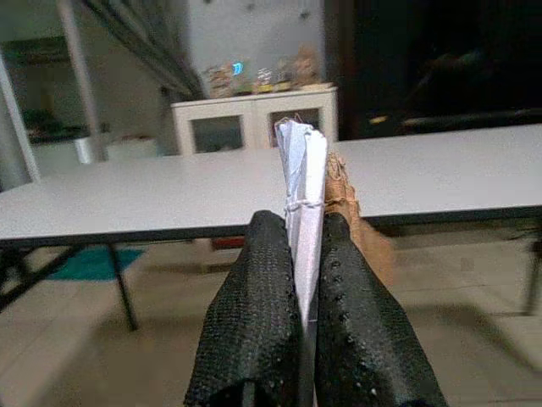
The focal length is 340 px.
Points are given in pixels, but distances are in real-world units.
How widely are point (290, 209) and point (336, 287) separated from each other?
27 mm

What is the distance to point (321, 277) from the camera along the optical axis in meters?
0.072

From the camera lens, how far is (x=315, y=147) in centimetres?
9.3

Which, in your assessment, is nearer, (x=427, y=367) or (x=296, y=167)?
(x=427, y=367)

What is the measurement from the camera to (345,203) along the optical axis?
12.0 centimetres

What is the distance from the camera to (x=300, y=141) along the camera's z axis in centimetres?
9.9

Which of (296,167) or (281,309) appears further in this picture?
(296,167)

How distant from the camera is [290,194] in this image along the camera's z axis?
0.298ft

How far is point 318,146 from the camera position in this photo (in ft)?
0.305

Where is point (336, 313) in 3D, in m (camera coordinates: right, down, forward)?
(0.012, 0.020, 0.062)

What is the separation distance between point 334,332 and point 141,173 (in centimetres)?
99.3

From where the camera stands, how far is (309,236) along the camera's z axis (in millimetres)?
77

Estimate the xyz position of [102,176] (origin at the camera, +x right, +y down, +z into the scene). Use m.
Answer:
(-0.488, -0.068, 0.997)

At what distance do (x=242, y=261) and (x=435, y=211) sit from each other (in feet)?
1.747

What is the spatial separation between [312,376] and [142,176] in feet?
3.118

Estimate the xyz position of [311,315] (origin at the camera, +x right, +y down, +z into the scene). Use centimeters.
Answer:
(0.8, 2.4, 7.0)

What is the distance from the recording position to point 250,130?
1.419 metres

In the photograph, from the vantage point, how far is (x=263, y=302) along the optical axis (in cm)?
6.1

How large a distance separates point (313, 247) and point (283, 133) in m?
0.048
